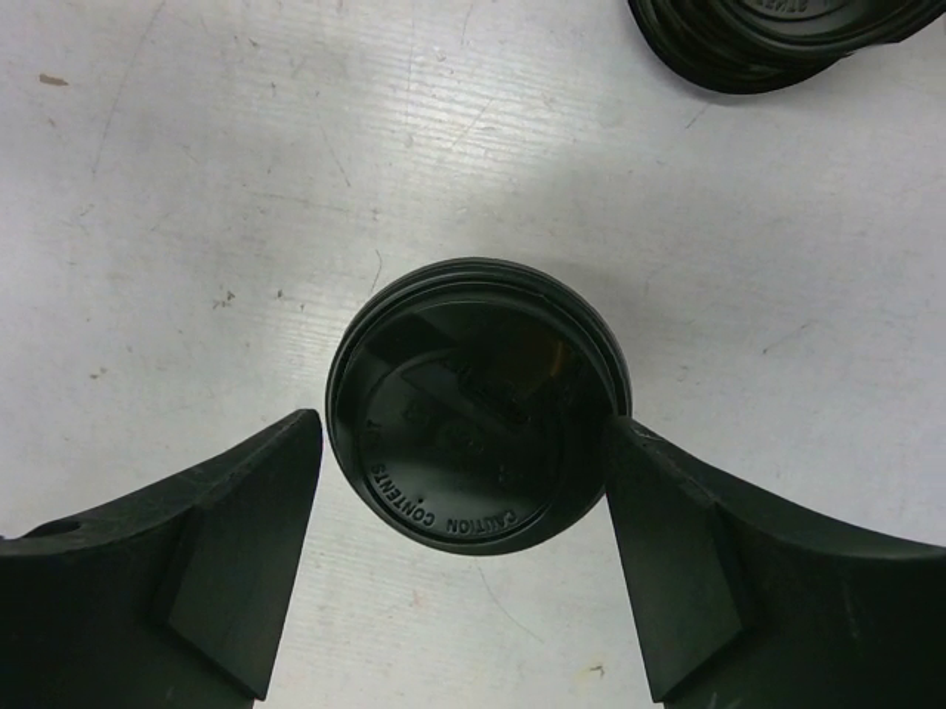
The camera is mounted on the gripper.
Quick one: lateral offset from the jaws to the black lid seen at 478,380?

0.5 centimeters right.

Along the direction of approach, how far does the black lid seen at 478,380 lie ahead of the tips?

Roughly 1.0 centimeters.

